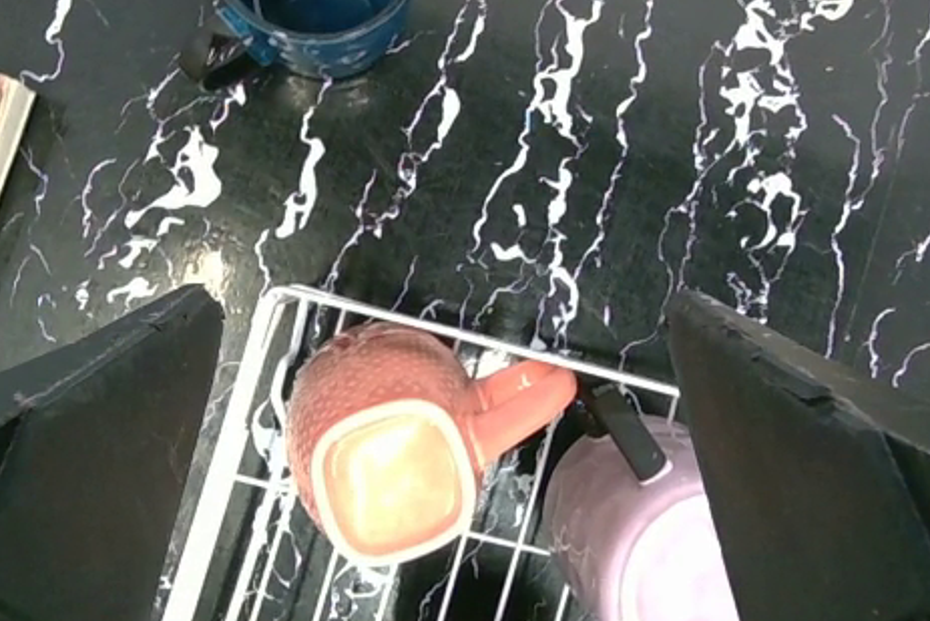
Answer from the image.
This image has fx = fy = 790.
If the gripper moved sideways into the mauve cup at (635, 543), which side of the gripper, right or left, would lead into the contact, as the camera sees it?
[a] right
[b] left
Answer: a
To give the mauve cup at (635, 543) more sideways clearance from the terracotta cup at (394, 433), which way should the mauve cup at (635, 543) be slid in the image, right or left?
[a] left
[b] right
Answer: b
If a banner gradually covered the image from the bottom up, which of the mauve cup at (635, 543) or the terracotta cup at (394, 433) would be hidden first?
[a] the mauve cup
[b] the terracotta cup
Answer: a
